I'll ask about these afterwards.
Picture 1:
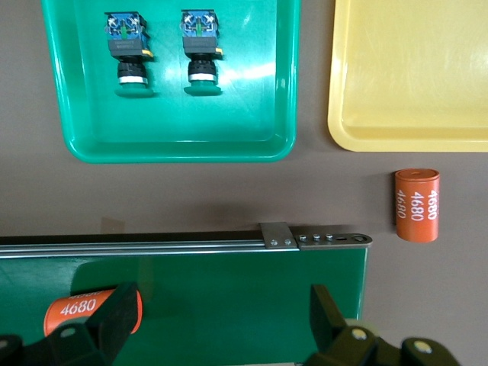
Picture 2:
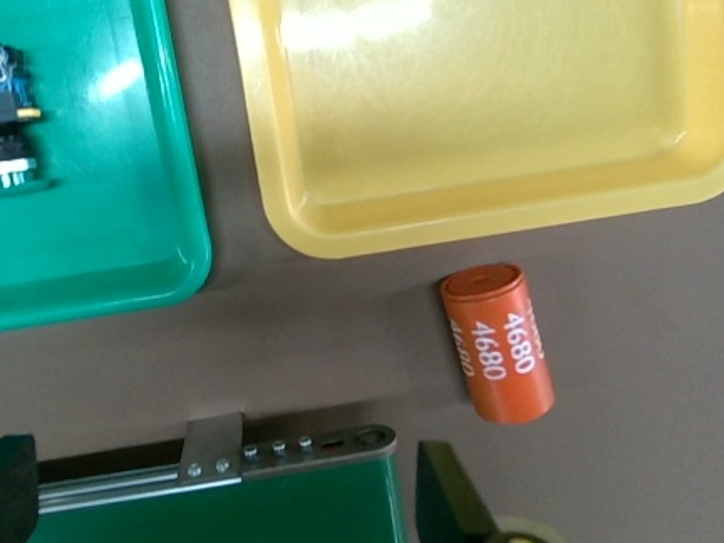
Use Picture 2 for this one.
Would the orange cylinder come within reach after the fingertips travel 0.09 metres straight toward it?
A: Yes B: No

B

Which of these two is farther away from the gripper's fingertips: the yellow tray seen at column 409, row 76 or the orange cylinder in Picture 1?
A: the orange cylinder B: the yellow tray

B

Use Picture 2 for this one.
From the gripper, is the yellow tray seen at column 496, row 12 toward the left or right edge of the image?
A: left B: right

B

